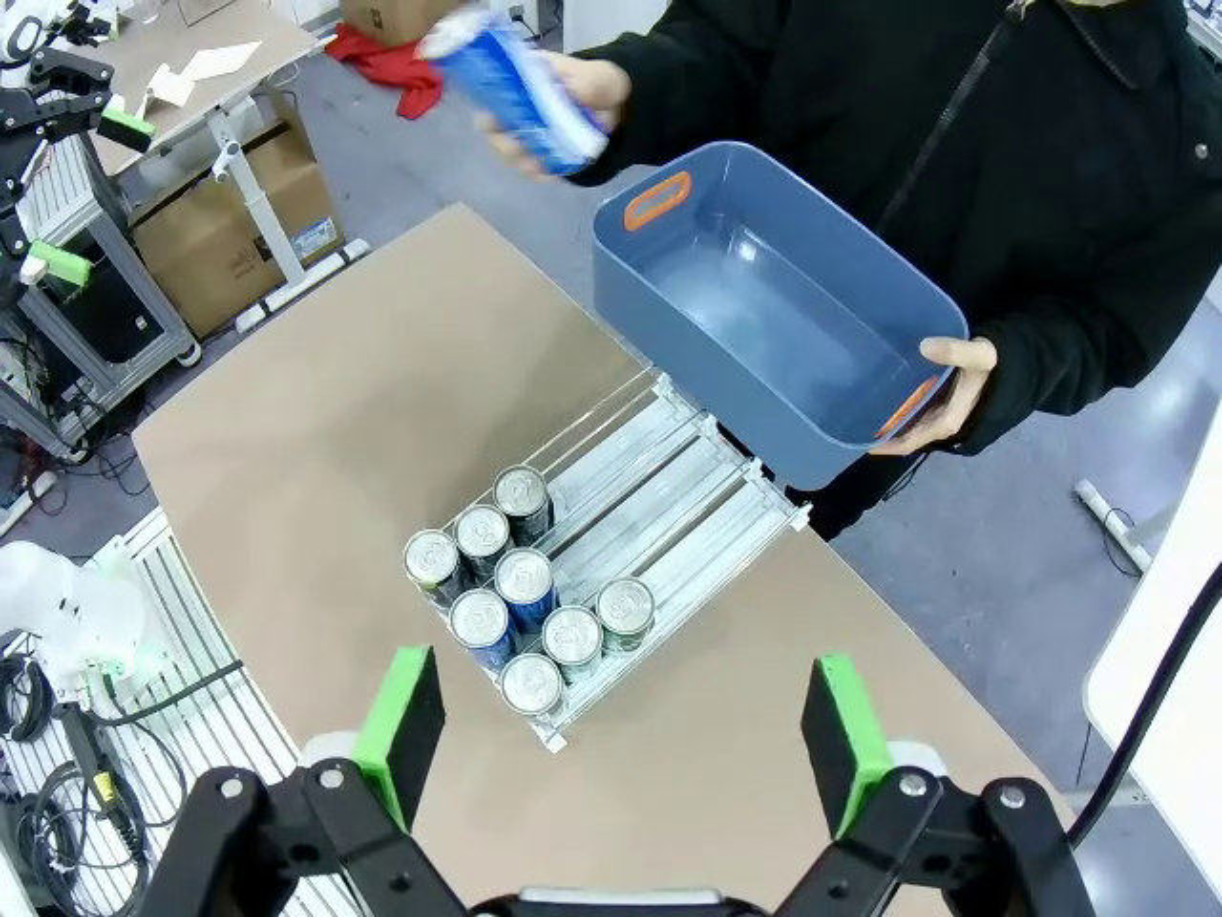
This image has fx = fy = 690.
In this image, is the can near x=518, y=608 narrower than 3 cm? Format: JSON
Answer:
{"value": false}
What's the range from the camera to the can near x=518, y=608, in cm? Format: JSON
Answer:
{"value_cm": 58.8}
